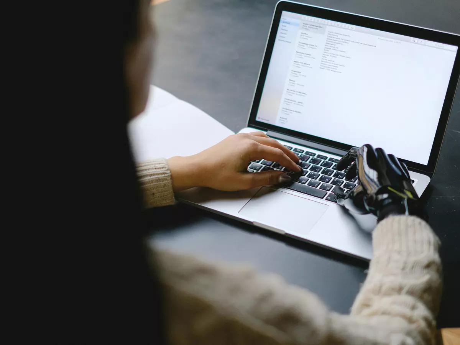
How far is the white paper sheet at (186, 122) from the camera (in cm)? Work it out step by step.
Endpoints: (151, 86), (234, 133)
Real size ≈ 22.4 cm
Apparent size = √((234 - 151)² + (133 - 86)²) = 95 px
Focal length ≈ 390 px
Depth = focal length × real size / apparent size = 390 × 22.4 / 95 = 92.0 cm
